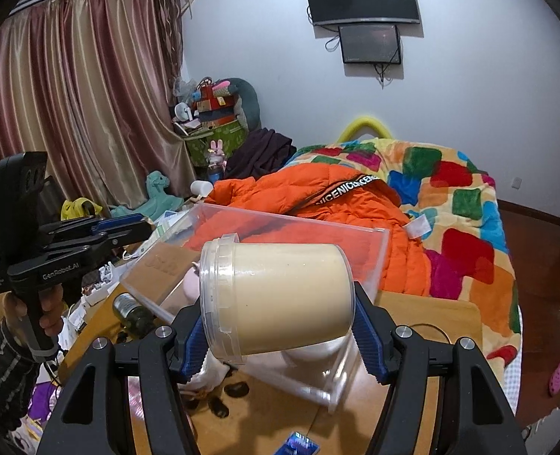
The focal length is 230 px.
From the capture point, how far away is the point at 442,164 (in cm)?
64.8

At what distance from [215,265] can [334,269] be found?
46 mm

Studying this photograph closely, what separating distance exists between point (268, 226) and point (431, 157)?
2.461 ft

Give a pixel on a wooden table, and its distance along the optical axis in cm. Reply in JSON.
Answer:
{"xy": [436, 317], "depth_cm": 19.9}

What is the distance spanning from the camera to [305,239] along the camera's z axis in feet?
0.85

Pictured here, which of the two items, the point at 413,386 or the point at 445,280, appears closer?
the point at 413,386

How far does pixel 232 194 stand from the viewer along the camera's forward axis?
53.0 centimetres

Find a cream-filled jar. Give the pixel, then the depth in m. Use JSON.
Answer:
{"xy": [276, 302], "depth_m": 0.080}

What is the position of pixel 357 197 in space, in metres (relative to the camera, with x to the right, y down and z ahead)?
(0.138, -0.053, 0.394)

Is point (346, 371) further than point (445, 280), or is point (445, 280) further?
point (445, 280)

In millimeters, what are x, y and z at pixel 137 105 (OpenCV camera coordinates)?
(-1159, -994, 1429)

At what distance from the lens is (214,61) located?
165.4cm

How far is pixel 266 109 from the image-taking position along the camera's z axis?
178.5 cm

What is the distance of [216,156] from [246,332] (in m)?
1.21

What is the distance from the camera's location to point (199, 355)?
0.07 m

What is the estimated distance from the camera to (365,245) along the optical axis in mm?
226

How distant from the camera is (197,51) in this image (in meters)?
1.63

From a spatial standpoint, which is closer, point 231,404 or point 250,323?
point 250,323

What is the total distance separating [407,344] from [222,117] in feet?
6.40

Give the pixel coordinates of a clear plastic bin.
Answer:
(361, 249)
